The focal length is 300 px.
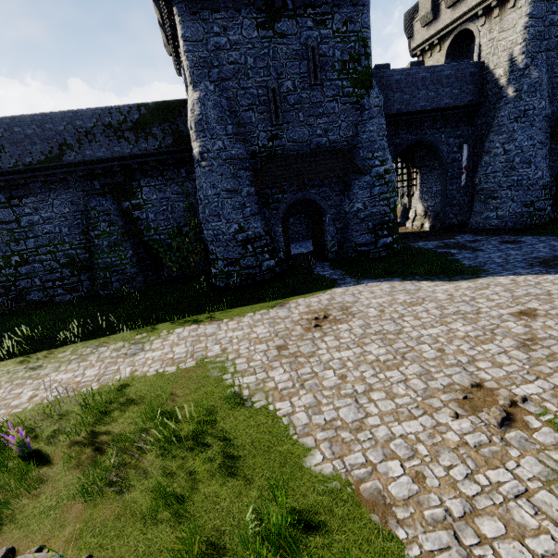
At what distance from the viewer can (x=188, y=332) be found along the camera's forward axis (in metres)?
11.0

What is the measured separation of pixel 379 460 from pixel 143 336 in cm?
936

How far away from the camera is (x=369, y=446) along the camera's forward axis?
5373 millimetres

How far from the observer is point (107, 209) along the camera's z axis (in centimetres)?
1715

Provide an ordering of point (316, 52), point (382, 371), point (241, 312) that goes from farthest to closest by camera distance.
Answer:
point (316, 52), point (241, 312), point (382, 371)

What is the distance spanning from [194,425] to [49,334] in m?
10.4

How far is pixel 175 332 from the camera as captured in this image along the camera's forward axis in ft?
36.6

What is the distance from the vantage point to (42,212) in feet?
56.0

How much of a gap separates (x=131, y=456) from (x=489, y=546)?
19.7 ft

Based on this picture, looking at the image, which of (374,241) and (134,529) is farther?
(374,241)

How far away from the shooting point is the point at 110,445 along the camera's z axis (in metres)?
5.70

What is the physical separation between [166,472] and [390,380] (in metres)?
5.10

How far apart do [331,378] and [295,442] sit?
203 cm

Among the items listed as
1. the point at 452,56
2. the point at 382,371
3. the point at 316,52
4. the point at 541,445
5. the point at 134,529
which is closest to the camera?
the point at 134,529

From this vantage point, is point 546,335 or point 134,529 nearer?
point 134,529

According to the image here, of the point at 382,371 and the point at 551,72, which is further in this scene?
the point at 551,72

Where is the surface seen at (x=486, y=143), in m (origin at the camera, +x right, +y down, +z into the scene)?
(14.63, -9.53, 21.25)

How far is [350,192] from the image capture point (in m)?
17.6

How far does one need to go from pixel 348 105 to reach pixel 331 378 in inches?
605

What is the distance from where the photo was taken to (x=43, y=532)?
466 centimetres

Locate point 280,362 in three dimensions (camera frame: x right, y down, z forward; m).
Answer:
(0.05, 2.34, 8.29)

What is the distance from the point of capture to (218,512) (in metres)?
4.61

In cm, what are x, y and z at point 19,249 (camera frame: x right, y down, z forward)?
(-1532, -174, 1730)
